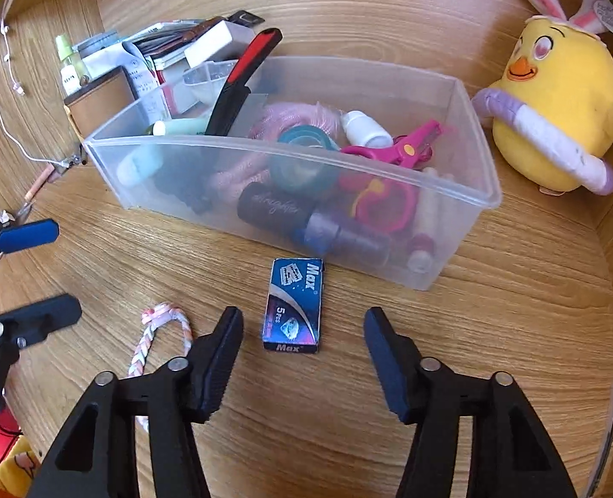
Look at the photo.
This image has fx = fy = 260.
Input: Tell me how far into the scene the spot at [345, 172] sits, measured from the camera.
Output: 9.0cm.
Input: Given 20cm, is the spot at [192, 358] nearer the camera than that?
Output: Yes.
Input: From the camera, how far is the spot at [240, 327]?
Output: 11.0cm.
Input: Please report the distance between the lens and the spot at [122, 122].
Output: 16.2cm.
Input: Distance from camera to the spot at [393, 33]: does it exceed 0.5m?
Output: No.
